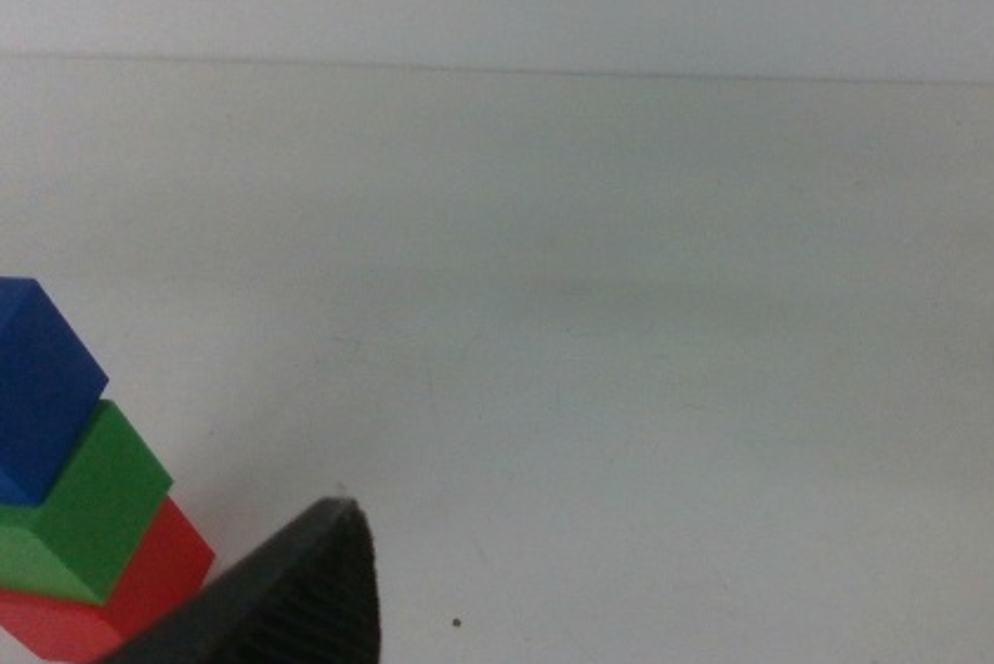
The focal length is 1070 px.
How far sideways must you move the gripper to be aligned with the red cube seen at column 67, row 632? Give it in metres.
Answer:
Something like 0.205 metres left.
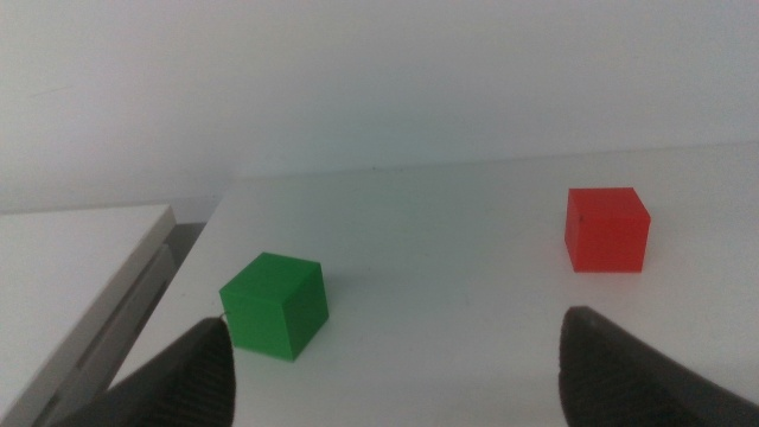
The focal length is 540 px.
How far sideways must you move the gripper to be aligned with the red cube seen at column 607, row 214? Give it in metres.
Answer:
Something like 0.175 metres right.
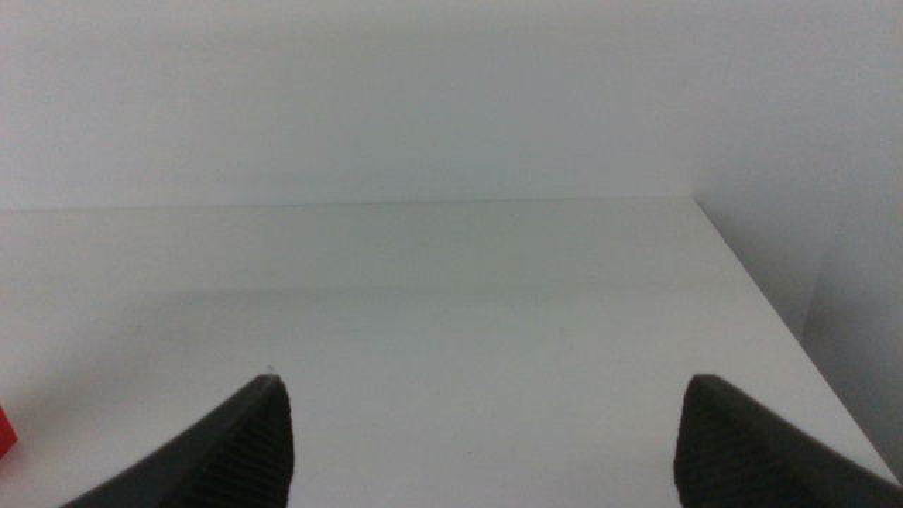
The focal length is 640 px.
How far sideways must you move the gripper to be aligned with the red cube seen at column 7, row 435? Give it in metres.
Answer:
Something like 0.258 metres left.
